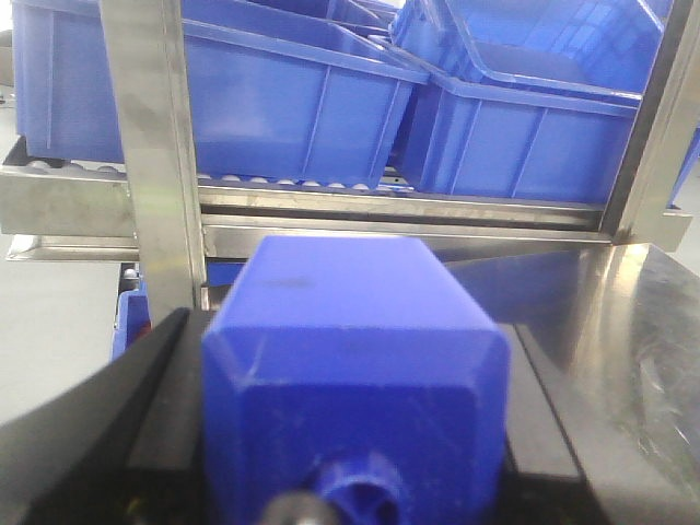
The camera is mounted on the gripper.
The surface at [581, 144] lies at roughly 74.9 centimeters from the camera.
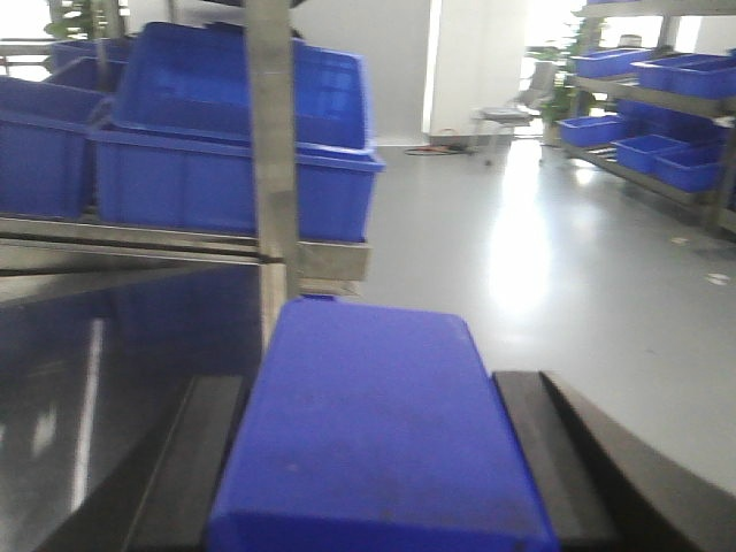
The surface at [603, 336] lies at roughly 258.5 centimeters from the camera.
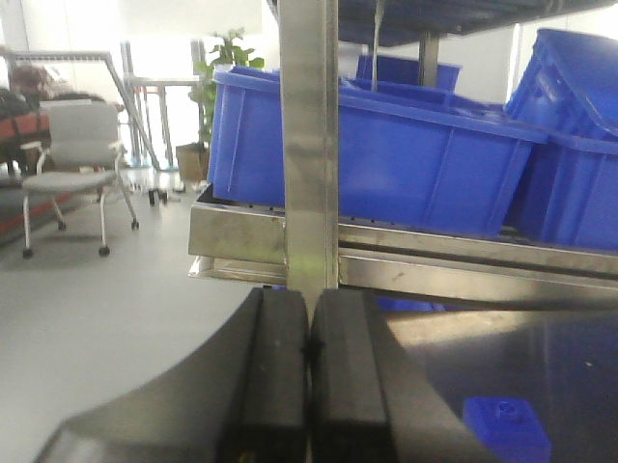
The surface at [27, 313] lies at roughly 222.4 centimeters from the camera.
